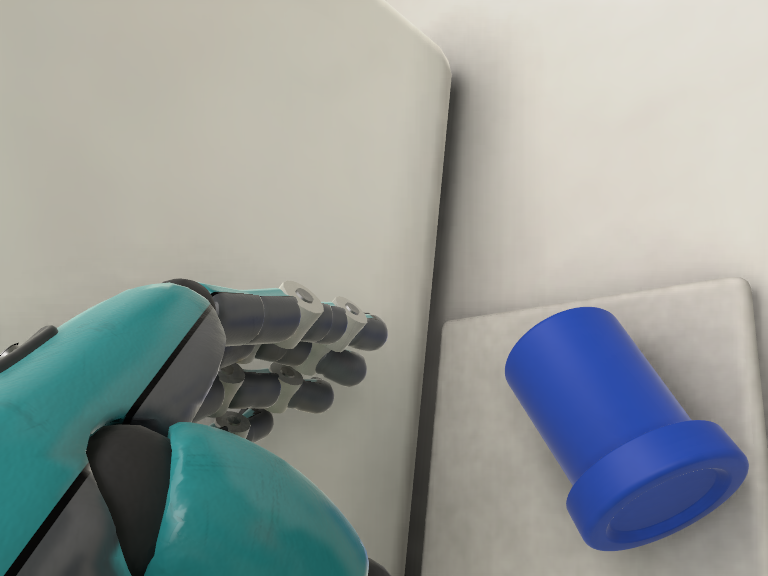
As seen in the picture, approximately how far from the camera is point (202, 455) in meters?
0.055

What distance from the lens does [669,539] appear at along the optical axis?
142mm

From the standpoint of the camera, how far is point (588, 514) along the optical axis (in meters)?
0.120

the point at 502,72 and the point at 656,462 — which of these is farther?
the point at 502,72

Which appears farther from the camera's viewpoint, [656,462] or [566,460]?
[566,460]

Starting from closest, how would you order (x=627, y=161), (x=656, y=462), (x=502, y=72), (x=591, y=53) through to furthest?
(x=656, y=462)
(x=627, y=161)
(x=591, y=53)
(x=502, y=72)

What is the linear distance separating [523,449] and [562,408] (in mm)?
51

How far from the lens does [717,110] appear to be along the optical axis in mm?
175

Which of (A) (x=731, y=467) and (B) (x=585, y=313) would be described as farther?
(B) (x=585, y=313)

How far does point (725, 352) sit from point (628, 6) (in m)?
0.144

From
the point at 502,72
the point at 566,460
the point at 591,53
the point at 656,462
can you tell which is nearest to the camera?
the point at 656,462

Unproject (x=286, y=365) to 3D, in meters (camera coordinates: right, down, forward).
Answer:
(-0.024, 0.019, 0.135)

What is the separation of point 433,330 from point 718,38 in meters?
0.146

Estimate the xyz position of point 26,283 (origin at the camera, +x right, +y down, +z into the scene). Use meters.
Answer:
(-0.085, -0.001, 0.131)

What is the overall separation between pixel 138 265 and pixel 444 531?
0.440 feet

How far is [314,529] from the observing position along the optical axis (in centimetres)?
5.8

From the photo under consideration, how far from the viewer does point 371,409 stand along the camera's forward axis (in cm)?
19.7

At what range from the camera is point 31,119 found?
5.41 inches

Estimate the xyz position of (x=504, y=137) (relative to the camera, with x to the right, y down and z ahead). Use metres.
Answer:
(0.053, -0.066, 0.242)

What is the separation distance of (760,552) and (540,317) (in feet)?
0.288

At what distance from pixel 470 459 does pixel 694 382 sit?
0.078 m

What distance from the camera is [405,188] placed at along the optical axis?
228 mm

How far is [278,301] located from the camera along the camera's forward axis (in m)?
0.105
